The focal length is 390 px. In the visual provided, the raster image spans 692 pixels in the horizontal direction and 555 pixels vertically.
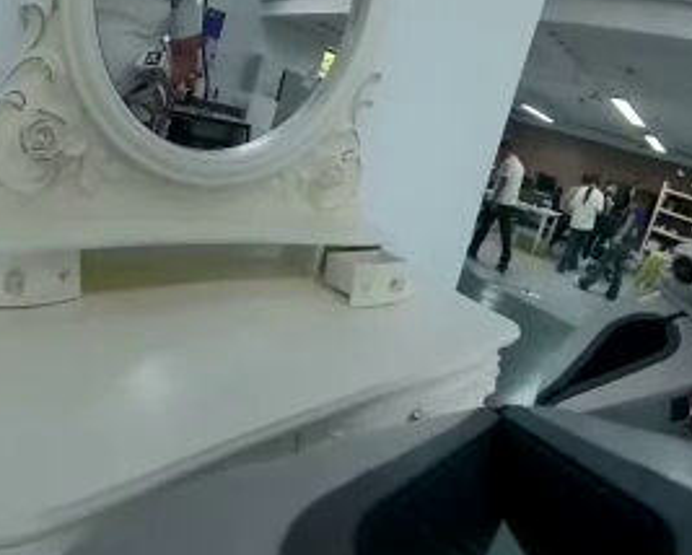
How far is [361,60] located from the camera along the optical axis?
2.419ft

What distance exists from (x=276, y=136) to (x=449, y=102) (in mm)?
517

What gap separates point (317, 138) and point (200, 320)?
406 millimetres

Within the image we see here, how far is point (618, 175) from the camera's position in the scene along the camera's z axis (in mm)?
4673

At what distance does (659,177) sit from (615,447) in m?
6.24

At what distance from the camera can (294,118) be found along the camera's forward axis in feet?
2.48

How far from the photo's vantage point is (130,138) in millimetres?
578

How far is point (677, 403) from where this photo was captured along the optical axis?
14.7 cm

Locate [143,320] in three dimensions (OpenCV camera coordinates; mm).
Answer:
(-274, 60, 545)

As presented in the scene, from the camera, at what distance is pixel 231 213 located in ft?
2.41

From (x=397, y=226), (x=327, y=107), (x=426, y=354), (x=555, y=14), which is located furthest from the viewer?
(x=555, y=14)

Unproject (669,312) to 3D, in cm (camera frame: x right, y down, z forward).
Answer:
(18.2, 2.7, 17.4)

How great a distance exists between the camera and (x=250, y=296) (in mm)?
676

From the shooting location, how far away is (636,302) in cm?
19.4

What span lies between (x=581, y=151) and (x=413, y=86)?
214.02 inches

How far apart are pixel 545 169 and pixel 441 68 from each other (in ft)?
17.83

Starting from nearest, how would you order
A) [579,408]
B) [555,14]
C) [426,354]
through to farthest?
[579,408] < [426,354] < [555,14]

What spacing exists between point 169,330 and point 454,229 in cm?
96.4

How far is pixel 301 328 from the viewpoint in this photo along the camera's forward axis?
623 millimetres

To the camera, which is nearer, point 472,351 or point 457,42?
point 472,351

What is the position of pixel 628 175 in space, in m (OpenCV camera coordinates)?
(4.079, -1.477, 4.570)

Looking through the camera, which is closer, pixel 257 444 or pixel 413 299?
pixel 257 444

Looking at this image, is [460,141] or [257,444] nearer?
[257,444]
